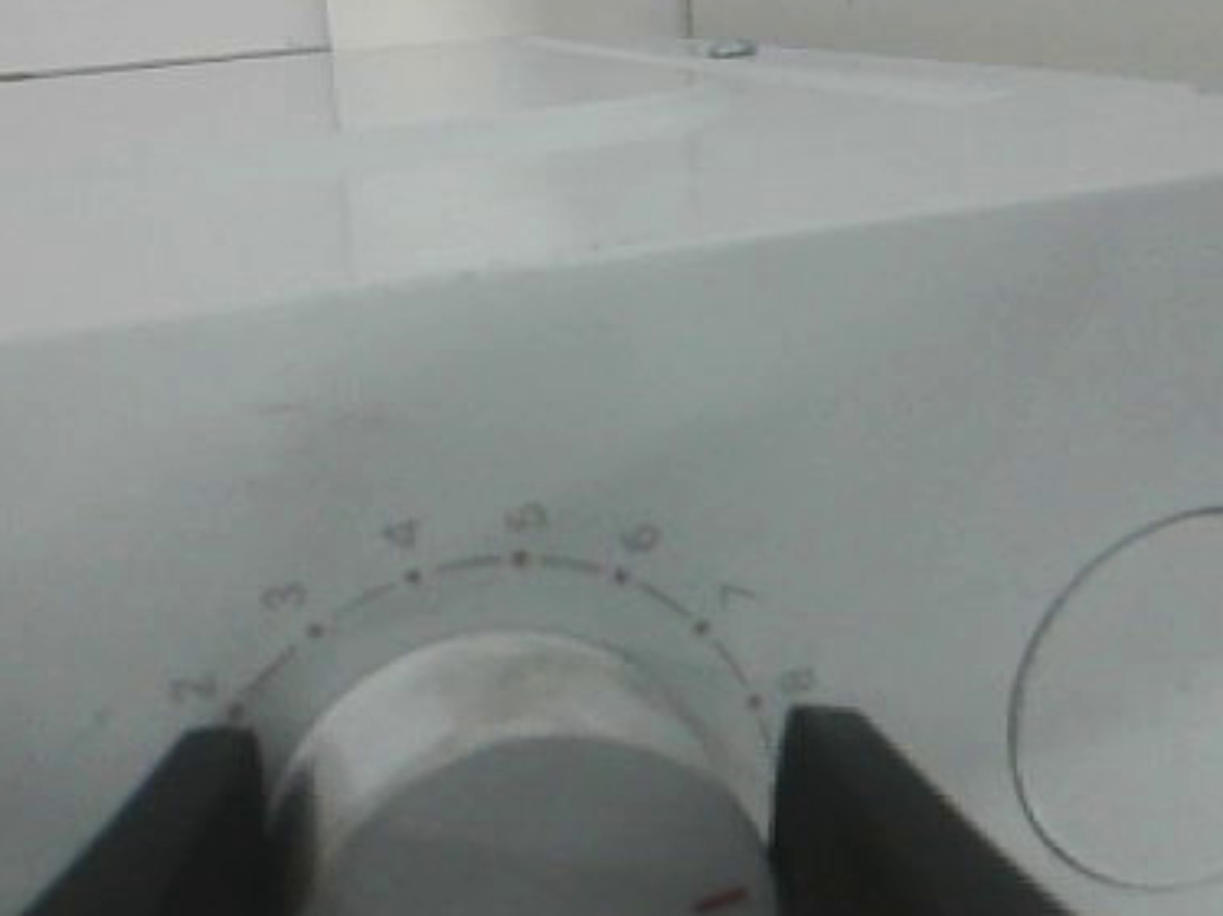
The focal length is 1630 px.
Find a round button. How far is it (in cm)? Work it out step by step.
Position in the image: (1182, 727)
Edge pixels: (1190, 511), (1190, 888)
Span in the image = 888 - 511 = 377 px
Physical span ≈ 3.4 cm
Depth = focal length · physical span / span in the image = 1630 · 3.4 / 377 = 14.7 cm
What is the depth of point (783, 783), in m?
0.116
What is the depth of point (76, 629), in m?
0.118
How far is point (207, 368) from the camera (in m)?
0.116
